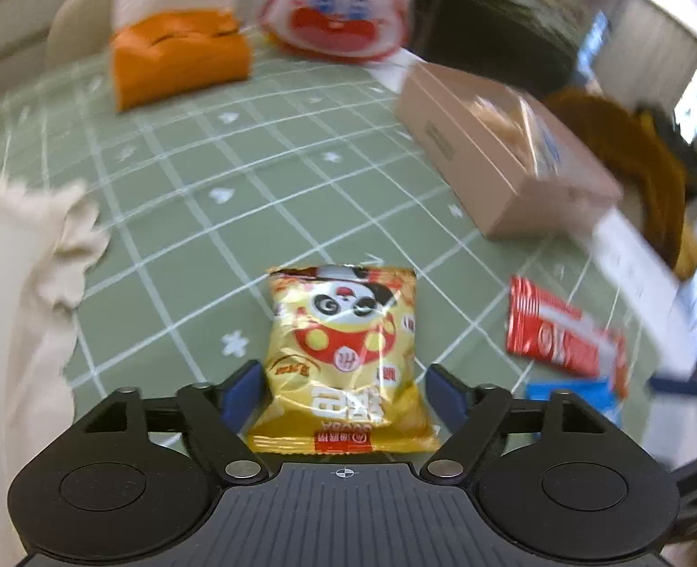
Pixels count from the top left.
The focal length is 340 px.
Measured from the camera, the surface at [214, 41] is 27.2 cm away.
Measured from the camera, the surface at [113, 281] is 16.6 cm away.
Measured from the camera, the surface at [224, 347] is 16.5 cm away.
